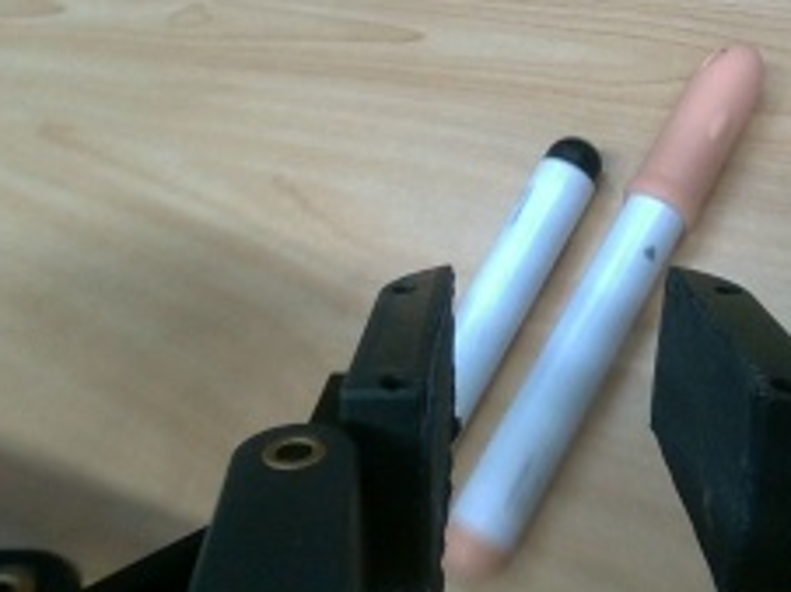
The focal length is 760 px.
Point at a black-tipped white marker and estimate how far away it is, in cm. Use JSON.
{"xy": [530, 257], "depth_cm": 17.5}
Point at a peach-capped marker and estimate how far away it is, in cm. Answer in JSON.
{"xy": [635, 257], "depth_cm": 16.3}
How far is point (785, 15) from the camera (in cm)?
19.2
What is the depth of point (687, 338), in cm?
9.6
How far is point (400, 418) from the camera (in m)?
0.08
